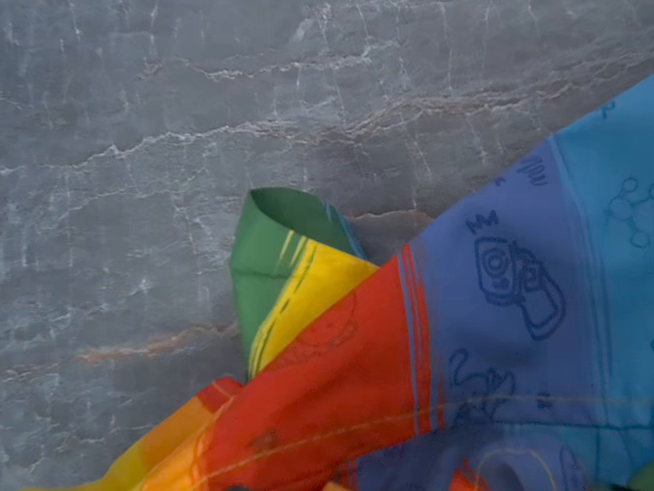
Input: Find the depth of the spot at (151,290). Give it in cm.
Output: ~21.5 centimeters
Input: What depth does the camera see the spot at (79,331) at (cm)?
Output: ~22.9 centimeters
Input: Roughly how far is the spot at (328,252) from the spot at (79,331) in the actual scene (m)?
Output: ~0.139 meters
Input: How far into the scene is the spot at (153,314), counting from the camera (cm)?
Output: ~21.3 centimeters
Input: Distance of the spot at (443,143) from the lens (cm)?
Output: ~16.4 centimeters
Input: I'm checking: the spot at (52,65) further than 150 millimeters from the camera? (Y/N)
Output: Y
